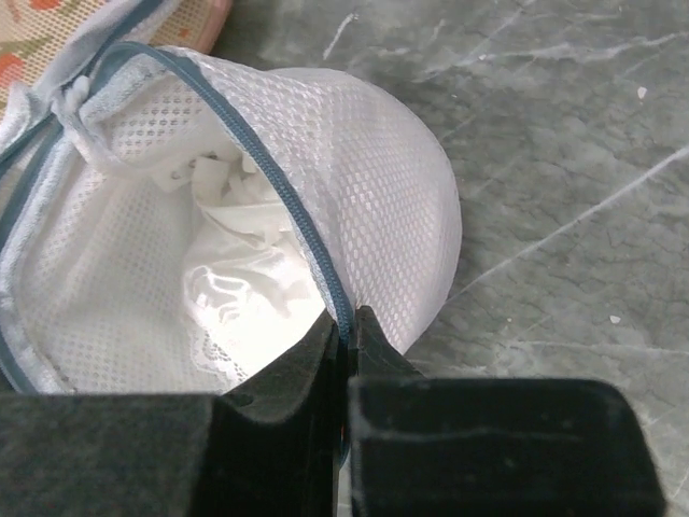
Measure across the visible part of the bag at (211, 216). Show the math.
Physical size ≈ 17.8 cm
Endpoints: (1, 218), (459, 215)
Apparent size = √((459 - 1)² + (218 - 215)²) = 458 px
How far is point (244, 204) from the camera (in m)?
0.218
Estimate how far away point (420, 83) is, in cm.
25.8
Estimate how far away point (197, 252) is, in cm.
22.2
